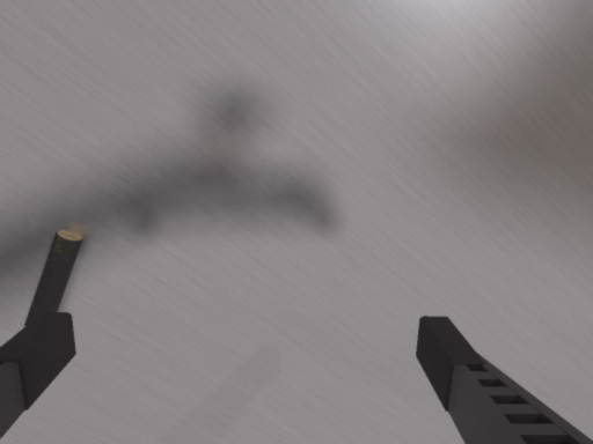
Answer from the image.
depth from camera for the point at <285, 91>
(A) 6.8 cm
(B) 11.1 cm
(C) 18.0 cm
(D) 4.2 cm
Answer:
(C) 18.0 cm
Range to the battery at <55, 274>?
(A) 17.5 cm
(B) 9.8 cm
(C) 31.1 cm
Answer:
(A) 17.5 cm
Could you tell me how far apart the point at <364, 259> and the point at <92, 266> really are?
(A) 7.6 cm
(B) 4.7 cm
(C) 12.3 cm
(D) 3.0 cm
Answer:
(C) 12.3 cm
